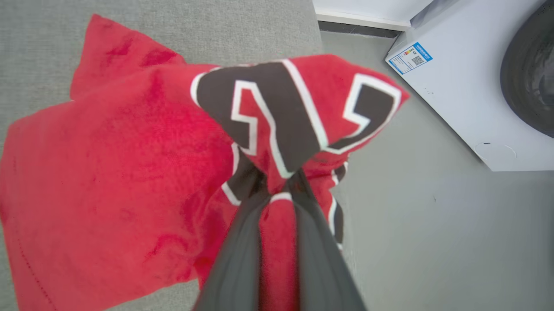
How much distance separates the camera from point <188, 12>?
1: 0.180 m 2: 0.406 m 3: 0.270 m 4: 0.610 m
1
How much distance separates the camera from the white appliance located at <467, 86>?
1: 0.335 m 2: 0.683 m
2
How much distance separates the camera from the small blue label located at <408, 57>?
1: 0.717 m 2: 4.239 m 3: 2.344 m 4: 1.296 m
1
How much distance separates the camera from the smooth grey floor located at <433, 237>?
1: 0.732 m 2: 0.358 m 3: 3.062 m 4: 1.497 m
1
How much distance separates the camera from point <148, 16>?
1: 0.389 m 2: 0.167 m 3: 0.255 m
2
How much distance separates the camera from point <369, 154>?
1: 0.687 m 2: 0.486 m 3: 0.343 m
1
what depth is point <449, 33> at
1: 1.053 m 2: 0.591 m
2
